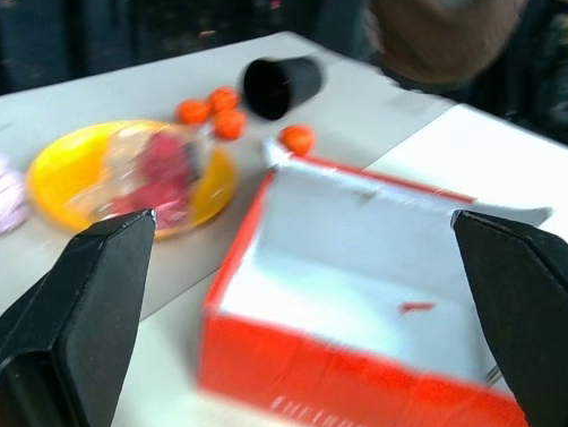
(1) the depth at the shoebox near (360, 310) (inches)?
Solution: 13.7 inches
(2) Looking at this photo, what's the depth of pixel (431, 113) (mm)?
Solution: 705 millimeters
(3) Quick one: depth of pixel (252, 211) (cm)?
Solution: 31.8 centimeters
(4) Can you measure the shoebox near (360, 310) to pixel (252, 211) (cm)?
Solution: 11.6 centimeters
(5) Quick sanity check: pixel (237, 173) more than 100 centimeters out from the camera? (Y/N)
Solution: N
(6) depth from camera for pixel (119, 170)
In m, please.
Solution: 0.419 meters
